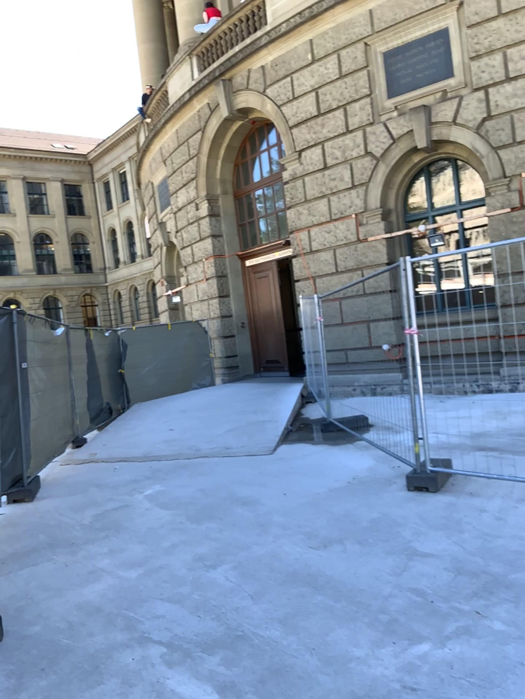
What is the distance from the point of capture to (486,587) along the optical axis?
10.00 ft

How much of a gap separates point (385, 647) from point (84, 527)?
9.54 ft

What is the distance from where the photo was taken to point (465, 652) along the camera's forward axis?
247 cm

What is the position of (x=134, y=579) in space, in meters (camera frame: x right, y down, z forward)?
(-0.80, 1.43, 3.60)

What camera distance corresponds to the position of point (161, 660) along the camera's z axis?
2639 mm

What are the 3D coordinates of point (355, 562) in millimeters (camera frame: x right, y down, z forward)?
(552, 1294, 3518)

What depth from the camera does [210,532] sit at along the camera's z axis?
170 inches

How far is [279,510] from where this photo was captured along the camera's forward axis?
466cm

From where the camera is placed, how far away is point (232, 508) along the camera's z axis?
4.85m

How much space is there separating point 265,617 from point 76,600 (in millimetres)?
1164

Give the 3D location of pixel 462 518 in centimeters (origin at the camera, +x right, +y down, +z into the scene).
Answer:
(138, 119, 407)

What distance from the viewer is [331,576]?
336 cm

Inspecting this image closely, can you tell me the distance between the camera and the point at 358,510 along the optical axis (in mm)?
4469

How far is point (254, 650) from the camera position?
2648 millimetres
